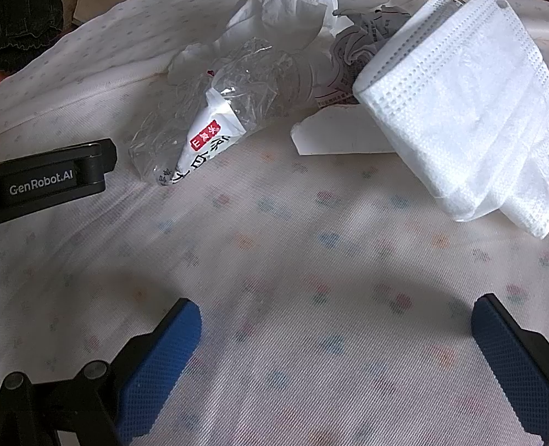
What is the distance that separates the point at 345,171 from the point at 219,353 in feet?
0.314

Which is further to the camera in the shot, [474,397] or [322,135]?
[322,135]

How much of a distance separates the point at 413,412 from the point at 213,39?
0.766 feet

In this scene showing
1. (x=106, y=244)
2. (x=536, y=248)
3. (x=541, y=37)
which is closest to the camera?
(x=536, y=248)

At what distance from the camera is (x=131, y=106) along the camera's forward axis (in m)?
0.217

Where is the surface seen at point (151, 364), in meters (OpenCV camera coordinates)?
(-0.035, 0.039, 0.083)

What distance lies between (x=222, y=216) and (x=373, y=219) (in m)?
0.065

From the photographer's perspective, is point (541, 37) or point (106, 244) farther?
point (541, 37)

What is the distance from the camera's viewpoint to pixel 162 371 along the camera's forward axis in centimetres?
8.8

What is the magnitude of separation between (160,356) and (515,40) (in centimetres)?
17.3

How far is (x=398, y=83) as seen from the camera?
0.085m

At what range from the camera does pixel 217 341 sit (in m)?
0.118

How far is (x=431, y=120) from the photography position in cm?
9.1

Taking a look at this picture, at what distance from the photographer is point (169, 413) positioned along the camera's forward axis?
0.105 m

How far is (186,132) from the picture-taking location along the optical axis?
0.137 m

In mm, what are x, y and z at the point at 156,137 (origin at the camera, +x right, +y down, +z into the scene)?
(-59, -41, 156)

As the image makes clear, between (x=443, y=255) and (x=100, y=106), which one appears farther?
(x=100, y=106)

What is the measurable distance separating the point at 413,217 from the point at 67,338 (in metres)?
0.164

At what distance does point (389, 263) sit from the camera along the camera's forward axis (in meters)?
0.123

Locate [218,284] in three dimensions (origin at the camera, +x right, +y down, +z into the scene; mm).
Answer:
(-22, 24, 131)

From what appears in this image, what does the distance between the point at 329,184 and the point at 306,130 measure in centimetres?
2.7

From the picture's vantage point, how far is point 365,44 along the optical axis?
0.126 metres

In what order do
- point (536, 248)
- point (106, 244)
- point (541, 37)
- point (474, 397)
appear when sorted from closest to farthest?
point (474, 397), point (536, 248), point (106, 244), point (541, 37)
